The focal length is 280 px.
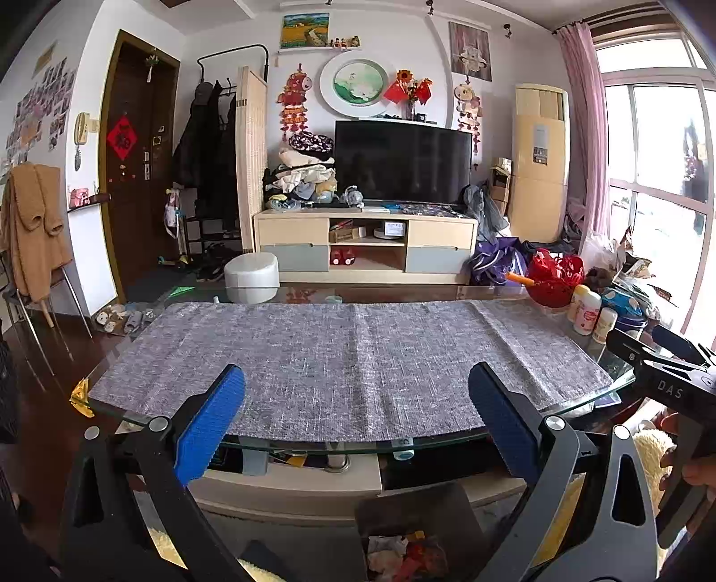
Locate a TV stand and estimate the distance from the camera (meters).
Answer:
(365,246), 1.992 meters

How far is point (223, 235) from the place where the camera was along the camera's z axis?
6.580 feet

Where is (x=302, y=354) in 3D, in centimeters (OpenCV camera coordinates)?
(-10.4, 12.1, 48.7)

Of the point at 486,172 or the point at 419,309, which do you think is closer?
the point at 419,309

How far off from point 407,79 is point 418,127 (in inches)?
17.85

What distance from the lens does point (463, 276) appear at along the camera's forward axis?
186.1cm

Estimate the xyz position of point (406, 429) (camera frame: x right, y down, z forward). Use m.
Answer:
(0.063, 0.190, 0.332)

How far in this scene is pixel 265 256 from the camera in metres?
1.598

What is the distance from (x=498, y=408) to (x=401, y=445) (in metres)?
0.282

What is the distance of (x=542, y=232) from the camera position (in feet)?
5.822

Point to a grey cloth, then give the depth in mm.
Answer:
[349, 358], 480 mm

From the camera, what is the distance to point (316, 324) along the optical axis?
58.7 cm

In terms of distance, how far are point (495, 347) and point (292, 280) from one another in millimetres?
1519

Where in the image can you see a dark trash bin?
(410,533)

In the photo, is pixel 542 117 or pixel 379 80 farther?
pixel 379 80

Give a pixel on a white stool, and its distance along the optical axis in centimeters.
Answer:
(251, 273), 134.1 centimeters

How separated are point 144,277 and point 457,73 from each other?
3.234 metres

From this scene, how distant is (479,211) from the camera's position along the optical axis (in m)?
1.847

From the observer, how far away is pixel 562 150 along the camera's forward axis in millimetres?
1466

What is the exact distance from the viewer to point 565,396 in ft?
1.150

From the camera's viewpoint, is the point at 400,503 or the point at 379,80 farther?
the point at 379,80
